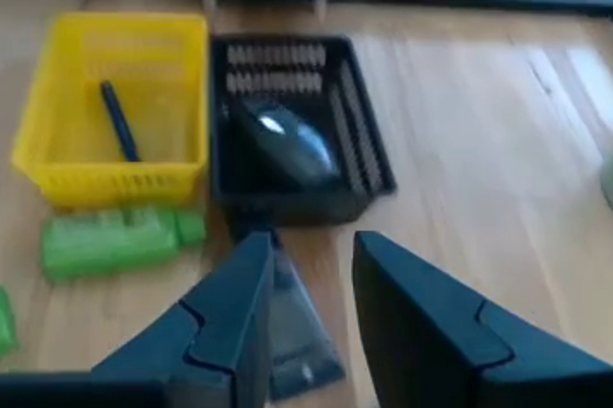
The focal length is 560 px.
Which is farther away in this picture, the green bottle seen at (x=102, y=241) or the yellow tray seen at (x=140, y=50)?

the yellow tray

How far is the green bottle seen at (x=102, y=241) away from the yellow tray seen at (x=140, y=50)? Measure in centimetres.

approximately 17.2 cm

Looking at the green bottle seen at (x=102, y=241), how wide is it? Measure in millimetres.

approximately 34 mm

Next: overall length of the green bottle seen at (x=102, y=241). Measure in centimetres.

approximately 9.5 cm

